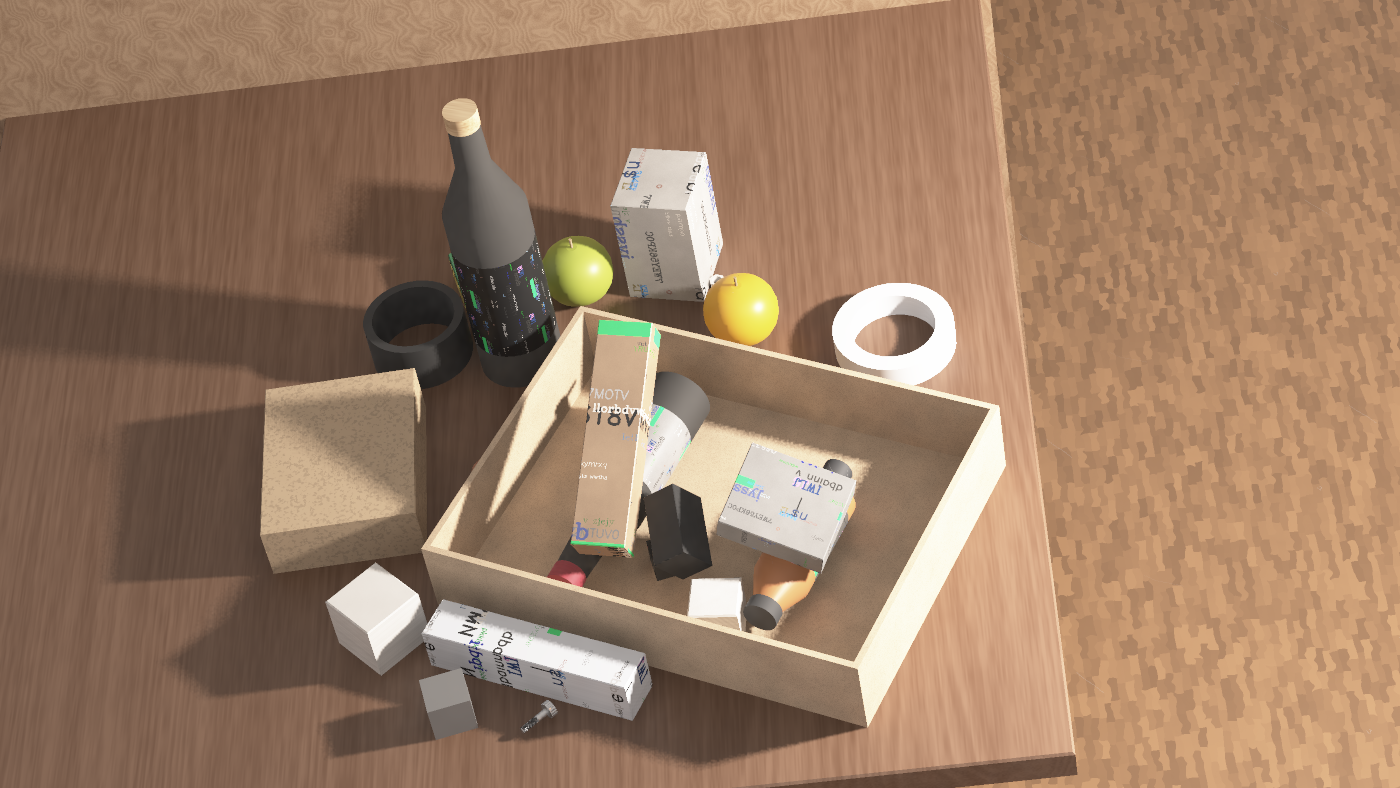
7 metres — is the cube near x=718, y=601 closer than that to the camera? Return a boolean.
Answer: True
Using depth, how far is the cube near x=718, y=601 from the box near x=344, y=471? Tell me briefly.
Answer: Somewhere around 0.37 metres.
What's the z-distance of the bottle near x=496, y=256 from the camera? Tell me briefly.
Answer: Estimated at 2.96 metres.
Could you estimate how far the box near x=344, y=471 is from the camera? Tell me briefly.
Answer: Estimated at 2.96 metres.
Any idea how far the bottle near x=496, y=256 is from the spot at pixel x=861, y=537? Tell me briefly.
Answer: approx 0.40 metres
